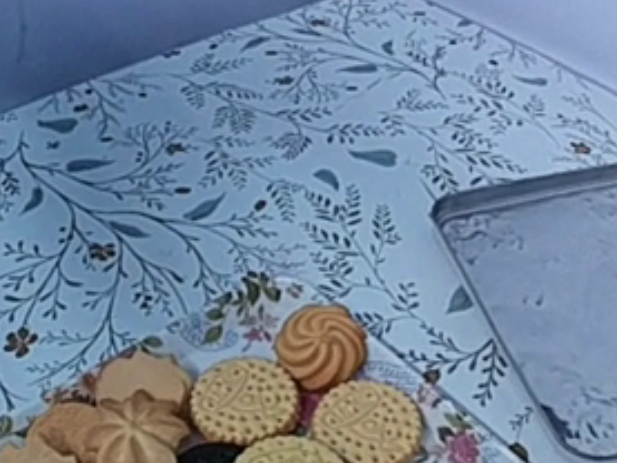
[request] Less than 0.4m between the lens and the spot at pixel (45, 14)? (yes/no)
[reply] No.
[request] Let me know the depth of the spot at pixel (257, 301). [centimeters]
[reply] 37cm.
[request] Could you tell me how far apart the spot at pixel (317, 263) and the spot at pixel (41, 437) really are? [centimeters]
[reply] 18cm.
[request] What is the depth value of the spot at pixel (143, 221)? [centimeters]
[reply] 44cm.
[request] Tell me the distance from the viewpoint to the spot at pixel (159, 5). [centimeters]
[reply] 66cm.
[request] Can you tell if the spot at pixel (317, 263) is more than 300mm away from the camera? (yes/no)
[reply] Yes.
